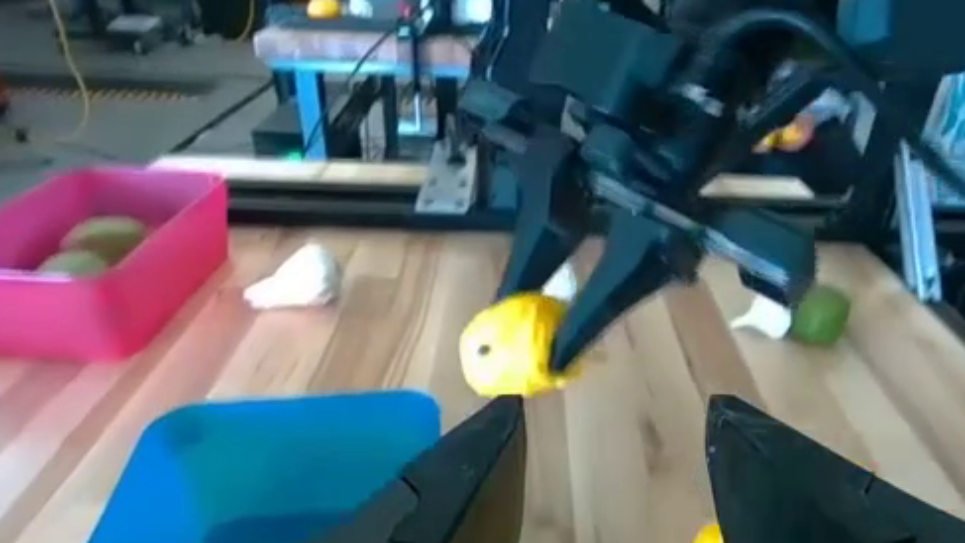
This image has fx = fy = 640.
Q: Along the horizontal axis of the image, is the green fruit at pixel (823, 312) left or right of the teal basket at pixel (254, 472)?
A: right
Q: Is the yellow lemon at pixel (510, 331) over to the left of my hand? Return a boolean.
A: True
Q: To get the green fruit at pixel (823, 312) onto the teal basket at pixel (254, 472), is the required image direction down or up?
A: down
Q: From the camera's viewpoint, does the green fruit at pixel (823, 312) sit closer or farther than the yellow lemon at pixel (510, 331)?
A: farther
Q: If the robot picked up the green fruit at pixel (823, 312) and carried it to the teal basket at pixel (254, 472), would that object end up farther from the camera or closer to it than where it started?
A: closer
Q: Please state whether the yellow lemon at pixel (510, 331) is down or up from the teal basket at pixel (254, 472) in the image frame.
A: up
